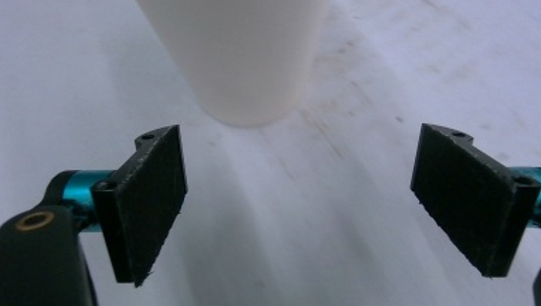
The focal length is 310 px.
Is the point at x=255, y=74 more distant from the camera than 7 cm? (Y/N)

Y.

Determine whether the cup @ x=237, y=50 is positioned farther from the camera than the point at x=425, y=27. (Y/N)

N.

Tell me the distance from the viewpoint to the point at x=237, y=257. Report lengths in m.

0.11 m.

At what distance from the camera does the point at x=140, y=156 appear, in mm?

82 mm.

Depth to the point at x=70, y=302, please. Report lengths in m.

0.05 m.

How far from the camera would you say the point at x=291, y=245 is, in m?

0.12 m.

